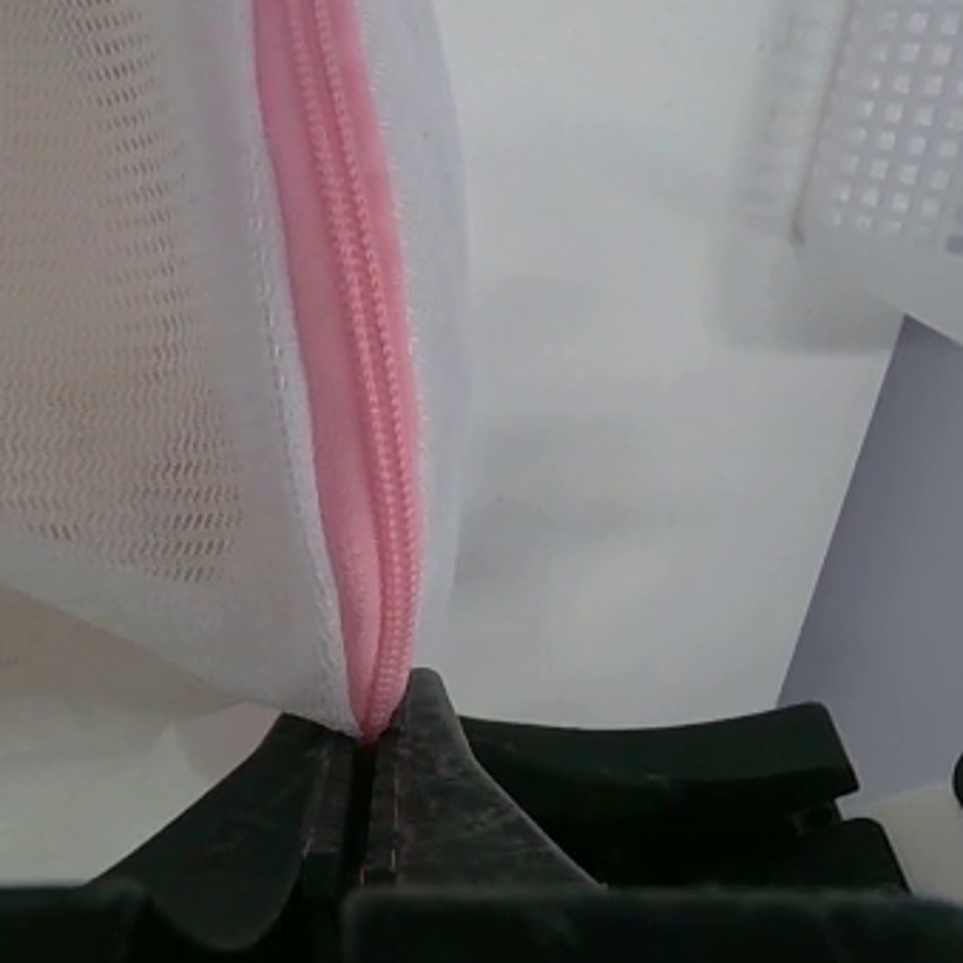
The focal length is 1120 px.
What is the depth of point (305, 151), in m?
0.136
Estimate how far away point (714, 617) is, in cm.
56.3
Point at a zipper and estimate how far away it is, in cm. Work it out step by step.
Location: (319, 120)
Opposite edges: (295, 304), (405, 288)
Span in the image = sqrt((405 - 295)^2 + (304 - 288)^2) = 111 px
Actual span ≈ 1.4 cm
Depth = focal length * actual span / span in the image = 1120 * 1.4 / 111 = 14.1 cm
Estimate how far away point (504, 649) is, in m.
0.429
